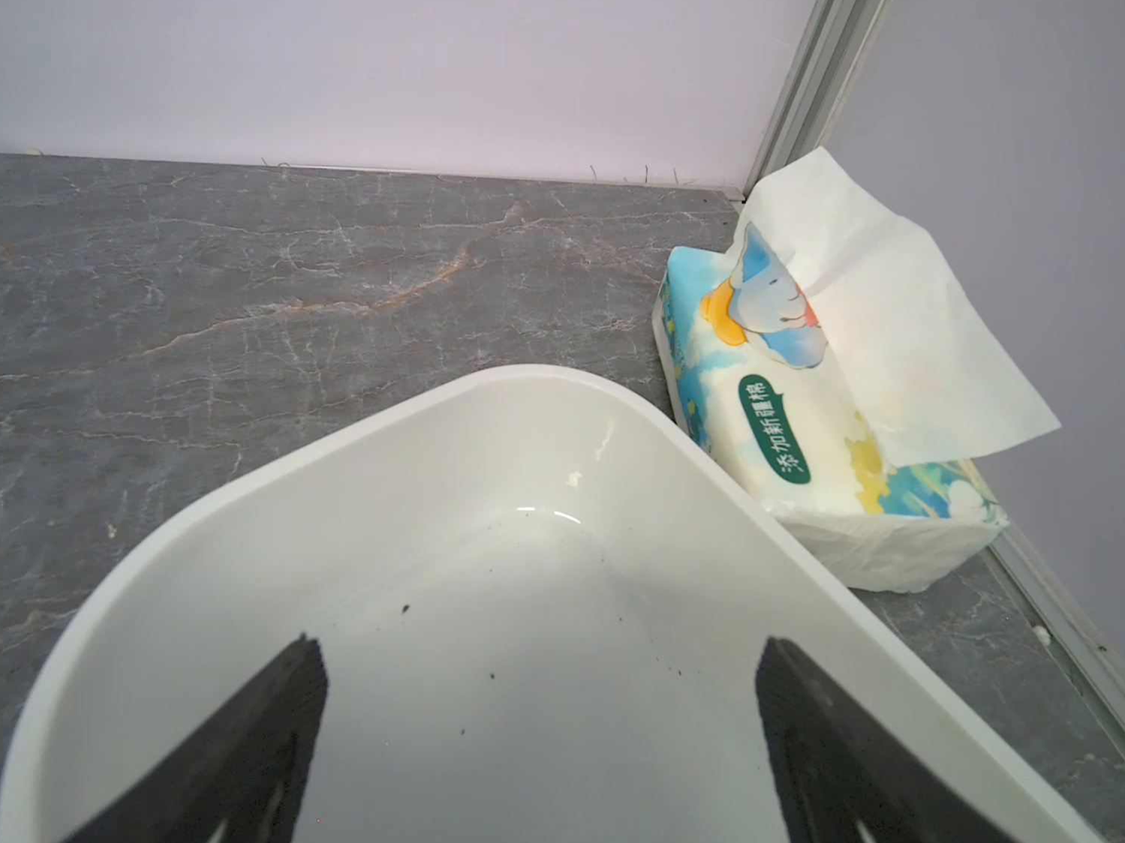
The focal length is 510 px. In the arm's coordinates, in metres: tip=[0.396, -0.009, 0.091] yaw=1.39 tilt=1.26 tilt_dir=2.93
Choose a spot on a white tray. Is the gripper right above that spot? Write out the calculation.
White tray: pixel (202, 541)
Where the gripper would land: (514, 764)
Gap right in the image ≈ -0.081 m
Gap up in the image ≈ 0.032 m
Image right, in the arm's axes = (cos(yaw), sin(yaw)) = (cos(1.39), sin(1.39)) = (0.180, 0.984)
Image up, in the arm's axes = (-sin(yaw), cos(yaw)) = (-0.984, 0.180)
Move = gap right × image right + gap up × image up = -0.081 × (0.180, 0.984) + 0.032 × (-0.984, 0.180) = (-0.046, -0.074) m
New position = tip + move = (0.396, -0.009) + (-0.046, -0.074) = (0.350, -0.083) m
Length of the move = √((-0.046)² + (-0.074)²) = 0.087 m
Lined up (within 0.02 m)? 0.087 ≥ 0.02, so no
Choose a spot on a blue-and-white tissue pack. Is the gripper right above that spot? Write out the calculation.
Blue-and-white tissue pack: pixel (785, 400)
Where the gripper would land: (514, 764)
Gap right in the image ≈ 0.093 m
Gap up in the image ≈ 0.092 m
Image right, in the arm's axes = (cos(yaw), sin(yaw)) = (cos(1.39), sin(1.39)) = (0.180, 0.984)
Image up, in the arm's axes = (-sin(yaw), cos(yaw)) = (-0.984, 0.180)
Move = gap right × image right + gap up × image up = 0.093 × (0.180, 0.984) + 0.092 × (-0.984, 0.180) = (-0.074, 0.108) m
New position = tip + move = (0.396, -0.009) + (-0.074, 0.108) = (0.322, 0.099) m
Length of the move = √((-0.074)² + 0.108²) = 0.131 m
Lined up (within 0.02 m)? 0.131 ≥ 0.02, so no
